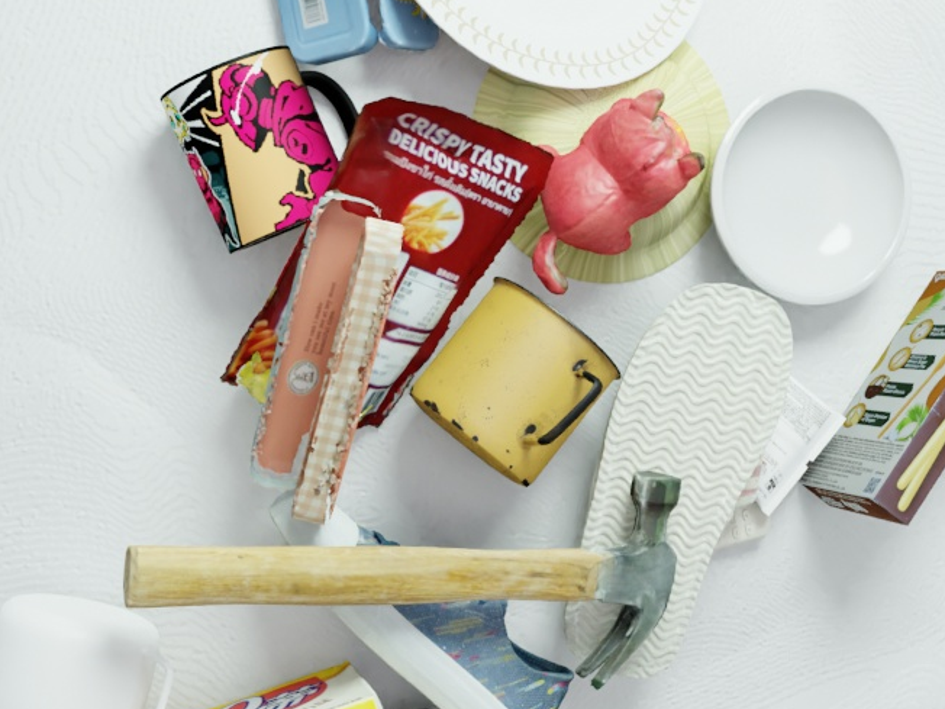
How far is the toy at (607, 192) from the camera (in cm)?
80.2
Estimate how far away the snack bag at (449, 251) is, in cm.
78.0
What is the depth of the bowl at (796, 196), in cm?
90.6
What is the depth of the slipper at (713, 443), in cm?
86.6
